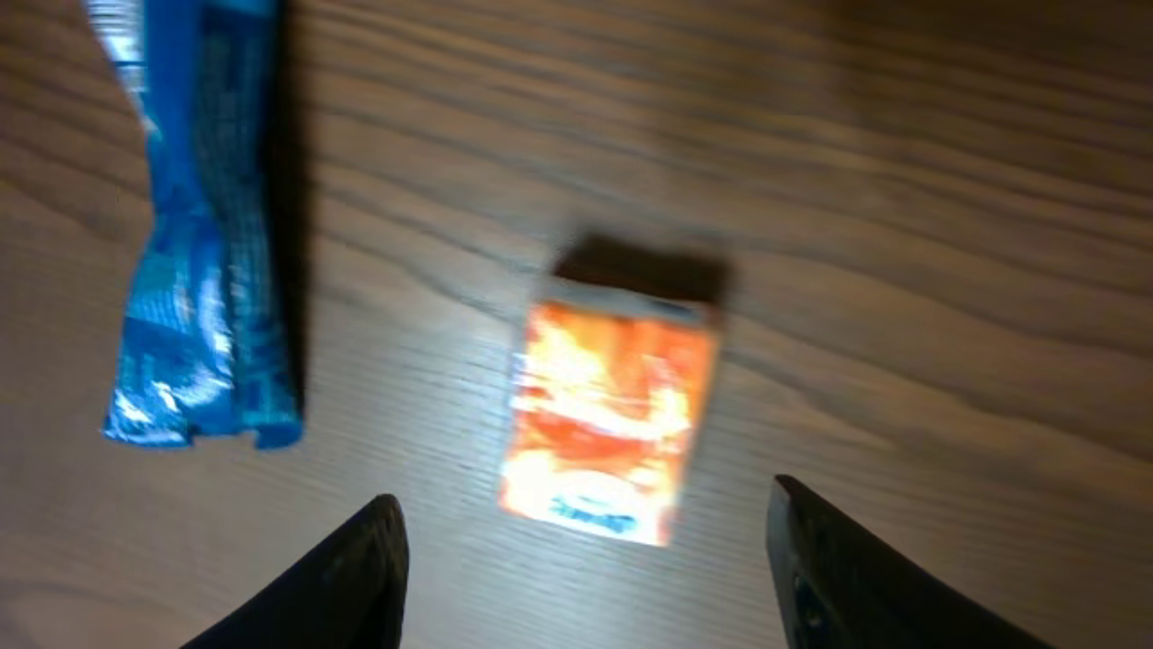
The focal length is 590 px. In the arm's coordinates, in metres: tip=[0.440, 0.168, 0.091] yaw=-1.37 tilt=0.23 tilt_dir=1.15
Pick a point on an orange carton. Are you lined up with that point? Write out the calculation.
Orange carton: at (615, 370)
Where the gripper would land: (619, 377)
Error right in the image ≈ -0.002 m
Error up in the image ≈ 0.002 m
Image right, in the arm's axes = (cos(yaw), sin(yaw)) = (cos(-1.37), sin(-1.37)) = (0.199, -0.980)
Image up, in the arm's axes = (-sin(yaw), cos(yaw)) = (0.980, 0.199)
Move = error right × image right + error up × image up = -0.002 × (0.199, -0.980) + 0.002 × (0.980, 0.199) = (0.002, 0.002) m
Target = tip + move = (0.440, 0.168) + (0.002, 0.002) = (0.442, 0.170) m
Length of the move = √(0.002² + 0.002²) = 0.003 m
Lined up (within 0.02 m)? 0.003 < 0.02, so yes
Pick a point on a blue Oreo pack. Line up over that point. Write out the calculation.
Blue Oreo pack: at (202, 368)
Where the gripper would land: (619, 377)
Error right in the image ≈ -0.132 m
Error up in the image ≈ -0.007 m
Image right, in the arm's axes = (cos(yaw), sin(yaw)) = (cos(-1.37), sin(-1.37)) = (0.199, -0.980)
Image up, in the arm's axes = (-sin(yaw), cos(yaw)) = (0.980, 0.199)
Move = error right × image right + error up × image up = -0.132 × (0.199, -0.980) + (-0.007) × (0.980, 0.199) = (-0.033, 0.128) m
Target = tip + move = (0.440, 0.168) + (-0.033, 0.128) = (0.407, 0.296) m
Length of the move = √((-0.033)² + 0.128²) = 0.132 m
Lined up to begin with (within 0.02 m)? 0.132 ≥ 0.02, so no
